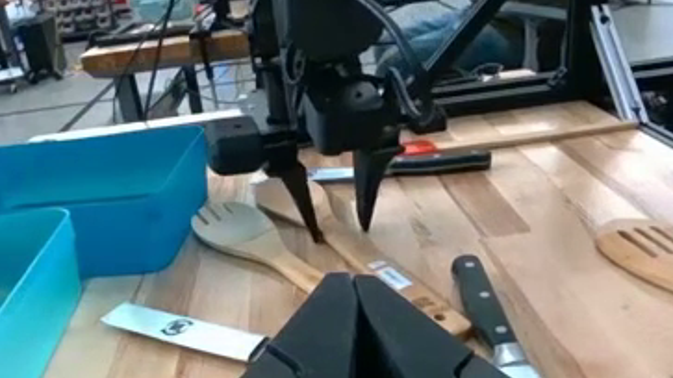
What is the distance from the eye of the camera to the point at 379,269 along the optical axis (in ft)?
1.456

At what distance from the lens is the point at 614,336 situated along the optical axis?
1.168ft

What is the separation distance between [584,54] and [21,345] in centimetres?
68.6

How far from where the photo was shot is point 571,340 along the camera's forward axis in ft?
1.167

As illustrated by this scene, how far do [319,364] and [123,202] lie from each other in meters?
0.418

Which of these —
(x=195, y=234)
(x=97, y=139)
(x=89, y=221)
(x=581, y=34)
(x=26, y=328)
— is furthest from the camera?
(x=581, y=34)

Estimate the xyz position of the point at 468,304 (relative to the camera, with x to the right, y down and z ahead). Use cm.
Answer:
(8.3, 7.4, 38.4)

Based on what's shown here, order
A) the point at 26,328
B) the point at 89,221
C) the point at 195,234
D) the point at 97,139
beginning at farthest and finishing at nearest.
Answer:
the point at 97,139 > the point at 195,234 > the point at 89,221 > the point at 26,328

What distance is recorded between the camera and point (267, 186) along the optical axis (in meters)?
0.599

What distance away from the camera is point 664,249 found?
0.430 metres

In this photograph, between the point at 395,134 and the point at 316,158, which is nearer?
the point at 395,134

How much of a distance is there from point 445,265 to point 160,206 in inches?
8.87

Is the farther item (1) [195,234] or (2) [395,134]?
(1) [195,234]

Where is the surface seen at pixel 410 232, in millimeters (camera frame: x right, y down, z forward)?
(61, 37, 505)

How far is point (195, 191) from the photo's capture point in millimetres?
578

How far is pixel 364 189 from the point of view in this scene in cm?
49.0

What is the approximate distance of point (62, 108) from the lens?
3.526 metres

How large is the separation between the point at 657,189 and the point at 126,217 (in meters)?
0.442

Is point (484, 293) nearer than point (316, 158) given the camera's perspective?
Yes

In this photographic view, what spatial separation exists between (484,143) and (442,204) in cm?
15.3

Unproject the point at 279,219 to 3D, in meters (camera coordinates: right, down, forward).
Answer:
(-0.054, 0.029, 0.551)

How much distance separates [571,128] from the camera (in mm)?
684

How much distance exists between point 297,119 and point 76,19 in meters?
4.192
